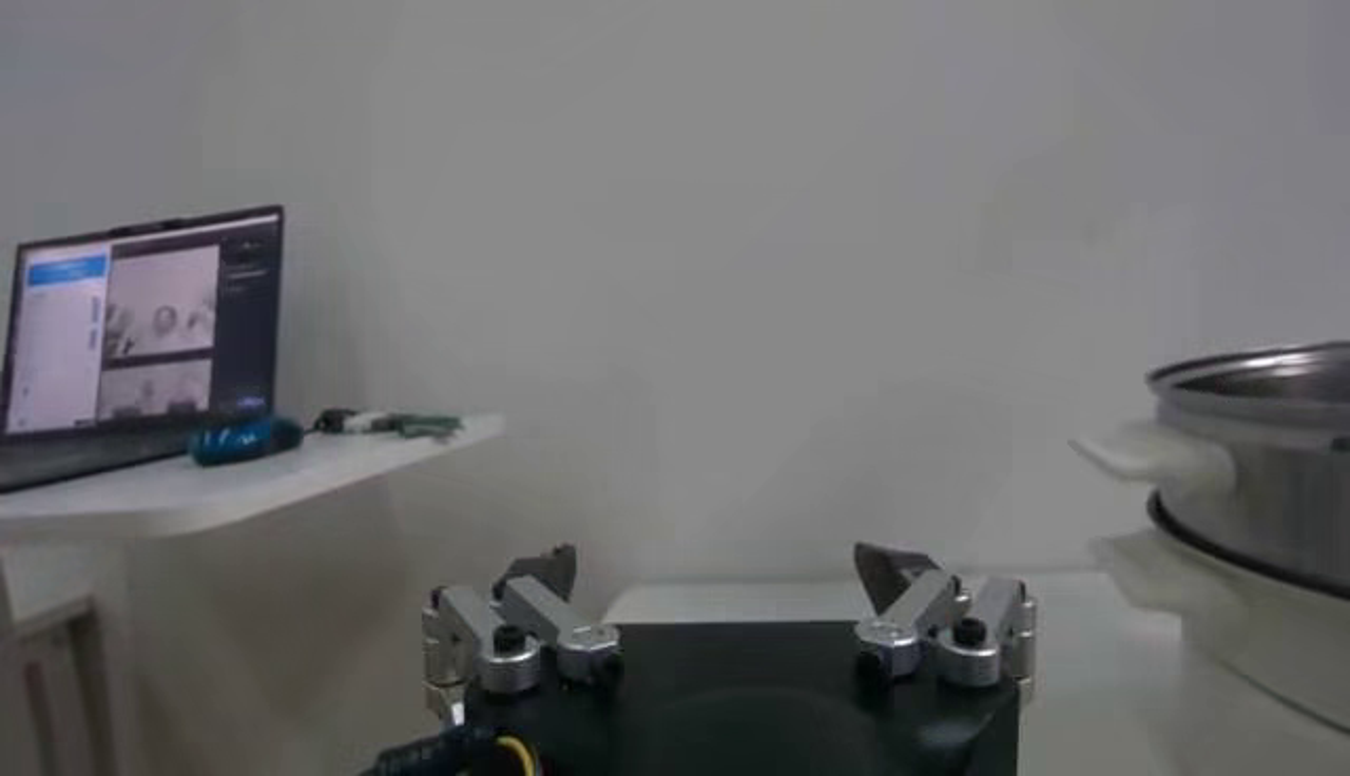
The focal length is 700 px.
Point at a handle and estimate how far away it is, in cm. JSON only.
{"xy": [1146, 452], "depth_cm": 31.6}
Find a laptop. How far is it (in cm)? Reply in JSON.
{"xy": [142, 302], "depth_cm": 78.6}
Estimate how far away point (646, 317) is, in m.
0.766
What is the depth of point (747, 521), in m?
0.758
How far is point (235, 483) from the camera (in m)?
0.427
